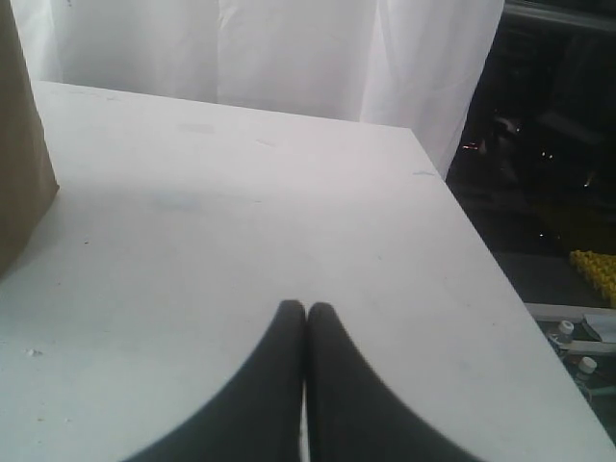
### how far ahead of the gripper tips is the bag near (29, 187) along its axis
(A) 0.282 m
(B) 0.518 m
(A) 0.282 m

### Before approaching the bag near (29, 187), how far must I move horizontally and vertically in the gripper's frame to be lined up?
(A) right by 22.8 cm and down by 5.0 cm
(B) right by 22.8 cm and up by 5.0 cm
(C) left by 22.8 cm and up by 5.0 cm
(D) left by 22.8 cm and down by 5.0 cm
(D) left by 22.8 cm and down by 5.0 cm

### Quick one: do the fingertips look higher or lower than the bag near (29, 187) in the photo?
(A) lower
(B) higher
(A) lower

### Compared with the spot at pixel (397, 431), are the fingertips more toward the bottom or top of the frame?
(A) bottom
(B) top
(B) top

